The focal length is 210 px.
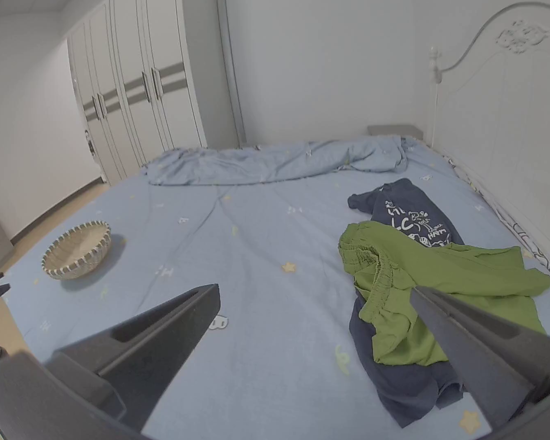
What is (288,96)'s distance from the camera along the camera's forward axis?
1.594 m

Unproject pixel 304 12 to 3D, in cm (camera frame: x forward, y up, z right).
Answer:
(115.0, 157.4, 16.1)

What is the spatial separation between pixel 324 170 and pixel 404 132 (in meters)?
0.920

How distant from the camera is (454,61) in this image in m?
0.556

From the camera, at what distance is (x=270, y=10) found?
1.201 meters

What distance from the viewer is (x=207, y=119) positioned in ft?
4.789

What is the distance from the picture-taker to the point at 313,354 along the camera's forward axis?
0.323 m

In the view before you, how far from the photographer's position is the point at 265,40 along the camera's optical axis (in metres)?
1.359

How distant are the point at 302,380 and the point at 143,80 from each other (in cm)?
196.5

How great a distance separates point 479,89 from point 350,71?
1139mm

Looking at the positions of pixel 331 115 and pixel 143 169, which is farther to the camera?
pixel 331 115

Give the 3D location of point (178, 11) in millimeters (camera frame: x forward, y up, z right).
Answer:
(961, 1327, -718)

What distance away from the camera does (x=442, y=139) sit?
822mm

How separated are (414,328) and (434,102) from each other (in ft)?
3.919

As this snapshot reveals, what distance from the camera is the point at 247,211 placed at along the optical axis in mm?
732

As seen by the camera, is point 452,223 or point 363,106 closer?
point 452,223

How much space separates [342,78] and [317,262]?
155.9cm

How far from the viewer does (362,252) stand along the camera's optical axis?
38.8cm

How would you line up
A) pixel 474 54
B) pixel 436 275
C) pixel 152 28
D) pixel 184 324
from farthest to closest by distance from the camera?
pixel 152 28, pixel 474 54, pixel 436 275, pixel 184 324

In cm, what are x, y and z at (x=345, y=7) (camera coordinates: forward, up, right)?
(104.4, 157.0, 46.5)

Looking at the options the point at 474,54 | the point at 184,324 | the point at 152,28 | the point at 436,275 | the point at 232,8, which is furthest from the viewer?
the point at 232,8

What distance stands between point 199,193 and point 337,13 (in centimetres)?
161.9

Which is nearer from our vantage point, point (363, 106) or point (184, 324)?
point (184, 324)
